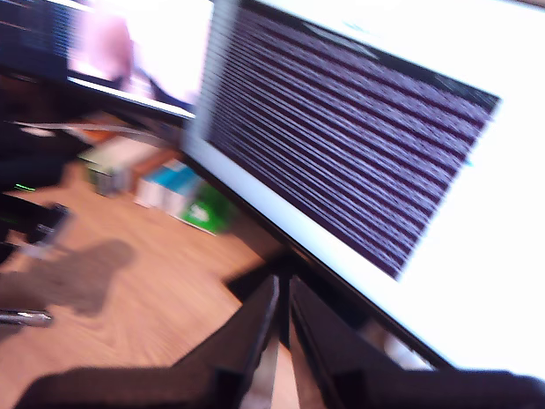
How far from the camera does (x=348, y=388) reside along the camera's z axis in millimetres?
63

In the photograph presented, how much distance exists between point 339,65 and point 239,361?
0.393 metres

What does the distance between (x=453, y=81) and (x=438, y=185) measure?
92 millimetres

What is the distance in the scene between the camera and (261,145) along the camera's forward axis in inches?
20.46

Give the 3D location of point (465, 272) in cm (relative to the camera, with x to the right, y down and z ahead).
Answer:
(17.8, 6.3, 37.0)

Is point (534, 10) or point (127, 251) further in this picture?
point (127, 251)

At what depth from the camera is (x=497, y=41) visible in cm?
32.1

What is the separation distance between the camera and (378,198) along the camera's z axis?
417 millimetres

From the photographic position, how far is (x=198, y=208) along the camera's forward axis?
0.707 meters

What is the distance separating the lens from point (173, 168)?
0.730 m

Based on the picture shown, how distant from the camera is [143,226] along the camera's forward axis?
66.9 centimetres

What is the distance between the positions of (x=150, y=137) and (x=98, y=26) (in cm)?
22.1

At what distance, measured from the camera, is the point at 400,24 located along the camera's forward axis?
1.220 feet

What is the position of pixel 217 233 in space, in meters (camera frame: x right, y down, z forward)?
(-0.094, 0.049, 0.690)

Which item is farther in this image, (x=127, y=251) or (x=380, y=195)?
(x=127, y=251)

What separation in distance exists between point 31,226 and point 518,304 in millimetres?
472

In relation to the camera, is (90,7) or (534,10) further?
(90,7)
